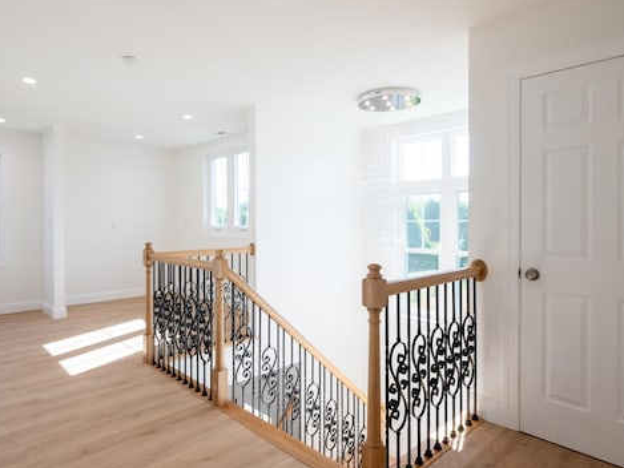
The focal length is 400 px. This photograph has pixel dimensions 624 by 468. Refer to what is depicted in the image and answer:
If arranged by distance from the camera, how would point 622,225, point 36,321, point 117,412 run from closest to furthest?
1. point 622,225
2. point 117,412
3. point 36,321

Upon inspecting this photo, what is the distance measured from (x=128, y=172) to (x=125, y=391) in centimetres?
451

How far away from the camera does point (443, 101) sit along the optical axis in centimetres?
436

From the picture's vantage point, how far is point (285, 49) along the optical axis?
9.75 ft

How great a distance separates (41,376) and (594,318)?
4.04 meters

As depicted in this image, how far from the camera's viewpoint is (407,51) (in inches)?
121

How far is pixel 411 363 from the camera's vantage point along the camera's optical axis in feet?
7.60

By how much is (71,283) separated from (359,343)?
4438mm

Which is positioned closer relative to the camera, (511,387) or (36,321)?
(511,387)

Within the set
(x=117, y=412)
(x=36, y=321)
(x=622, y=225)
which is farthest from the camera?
(x=36, y=321)

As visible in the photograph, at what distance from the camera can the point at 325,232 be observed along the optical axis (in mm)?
5149

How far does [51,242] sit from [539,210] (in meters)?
5.58

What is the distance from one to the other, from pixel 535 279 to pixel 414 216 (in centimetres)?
284

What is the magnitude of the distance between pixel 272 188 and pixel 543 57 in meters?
2.81

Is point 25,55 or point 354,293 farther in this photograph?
point 354,293

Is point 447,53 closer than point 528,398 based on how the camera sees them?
No

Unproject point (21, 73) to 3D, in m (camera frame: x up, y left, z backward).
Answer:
(1.39, 2.51, -3.26)

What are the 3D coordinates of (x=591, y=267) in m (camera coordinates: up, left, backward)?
(-0.18, -1.52, -2.36)

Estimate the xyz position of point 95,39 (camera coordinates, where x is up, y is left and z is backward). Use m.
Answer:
(1.37, 1.53, -2.67)

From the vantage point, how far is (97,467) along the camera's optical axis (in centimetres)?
215

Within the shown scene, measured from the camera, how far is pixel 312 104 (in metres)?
4.44

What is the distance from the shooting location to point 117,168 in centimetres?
649

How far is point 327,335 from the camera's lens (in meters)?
5.19
